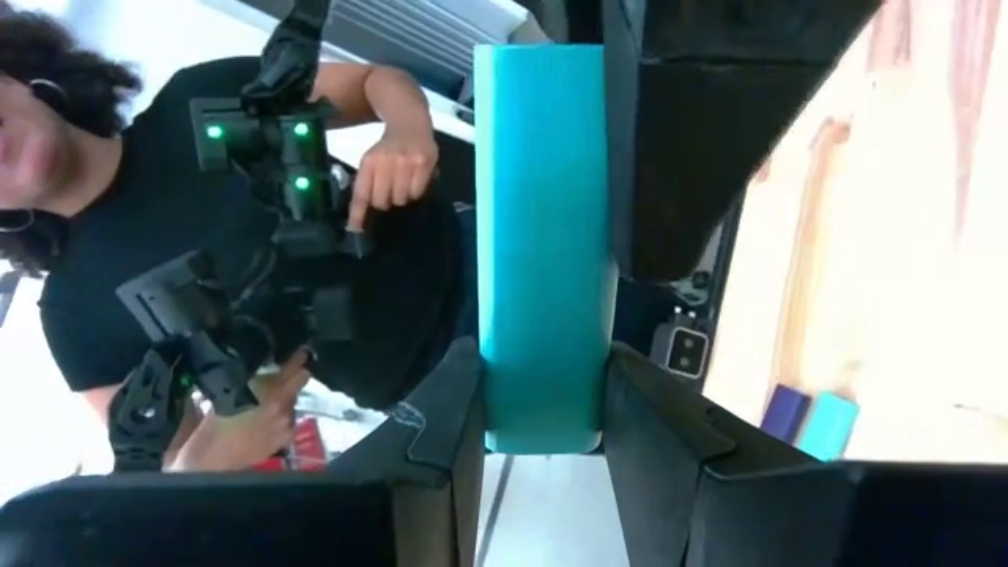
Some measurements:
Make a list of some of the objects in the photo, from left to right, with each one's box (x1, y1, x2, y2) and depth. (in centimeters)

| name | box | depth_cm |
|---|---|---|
| turquoise block | [474, 44, 617, 454] | 8.9 |
| purple block | [761, 384, 811, 444] | 40.6 |
| turquoise block | [797, 392, 858, 461] | 37.6 |

